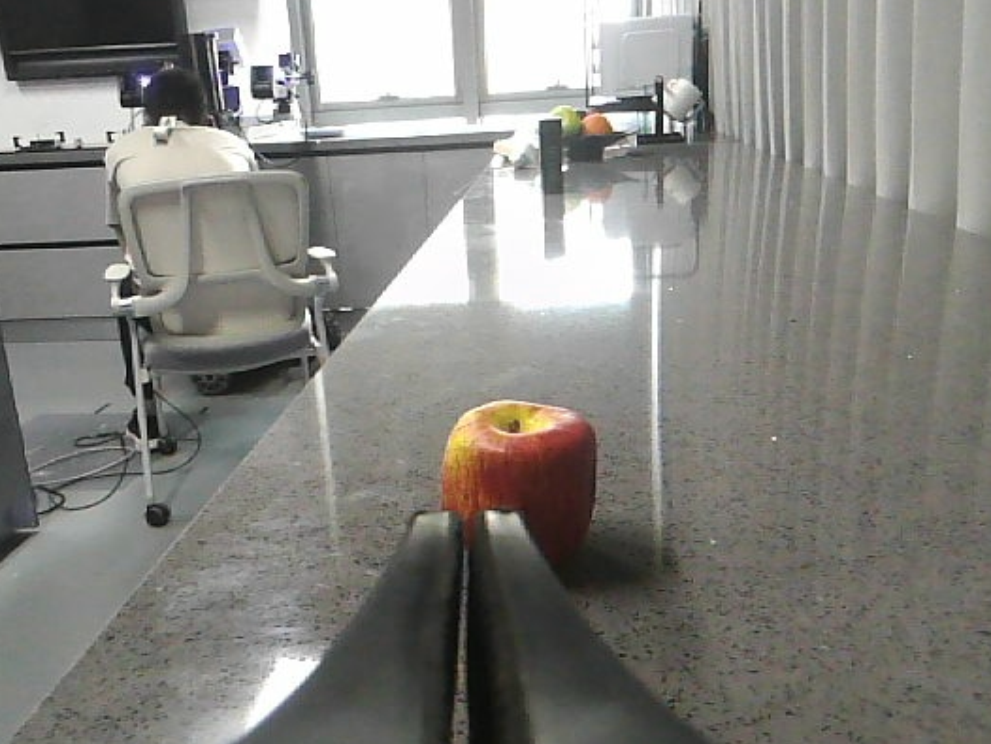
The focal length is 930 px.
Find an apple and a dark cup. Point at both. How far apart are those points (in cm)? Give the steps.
Apple: pixel (519, 479), depth ≈ 36.9 cm
Dark cup: pixel (551, 155), depth ≈ 172.4 cm
Offset across the image ≈ 42.8 cm
Depth offset = 172.4 - 36.9 = 135.5 cm
Distance = √(offset across the image² + depth offset²) = √(42.8² + 135.5²) = 142.1 cm
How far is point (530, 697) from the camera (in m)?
0.080
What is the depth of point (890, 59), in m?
1.324
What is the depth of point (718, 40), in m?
2.708
